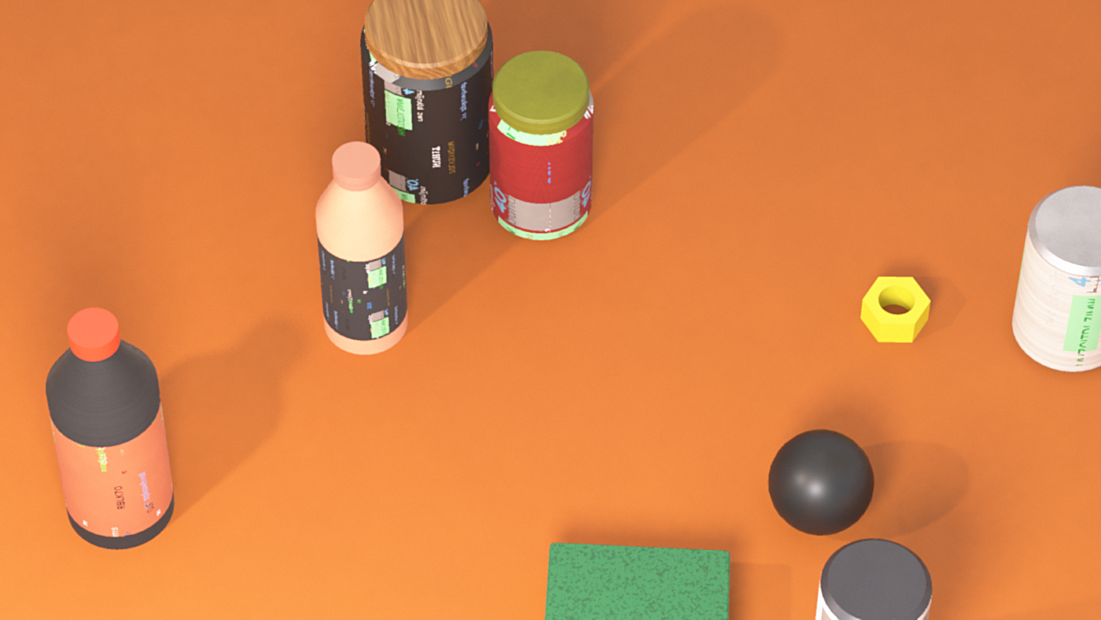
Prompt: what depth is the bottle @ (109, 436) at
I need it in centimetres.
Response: approx. 225 cm

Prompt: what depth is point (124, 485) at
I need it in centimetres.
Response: approx. 229 cm

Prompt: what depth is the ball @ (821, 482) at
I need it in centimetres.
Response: approx. 230 cm

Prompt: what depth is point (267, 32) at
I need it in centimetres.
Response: approx. 261 cm

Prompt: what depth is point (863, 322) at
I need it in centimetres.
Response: approx. 245 cm

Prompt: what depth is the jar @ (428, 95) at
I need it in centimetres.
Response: approx. 242 cm

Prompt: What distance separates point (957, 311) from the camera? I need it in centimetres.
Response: approx. 246 cm

